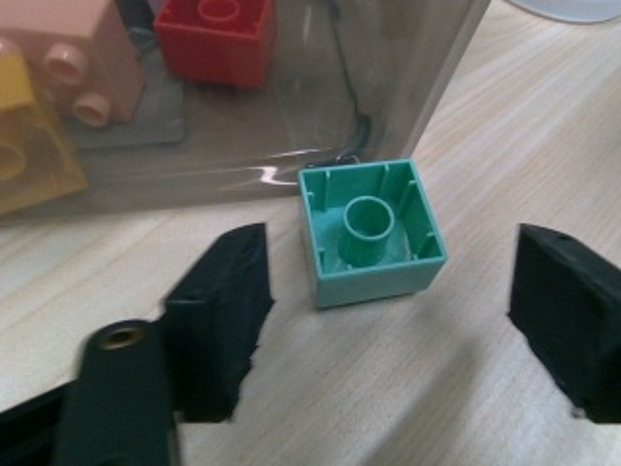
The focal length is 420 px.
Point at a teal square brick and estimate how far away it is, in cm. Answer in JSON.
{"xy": [375, 249], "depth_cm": 10.6}
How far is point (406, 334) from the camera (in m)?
0.115
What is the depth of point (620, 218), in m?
0.144
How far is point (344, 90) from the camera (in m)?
0.160
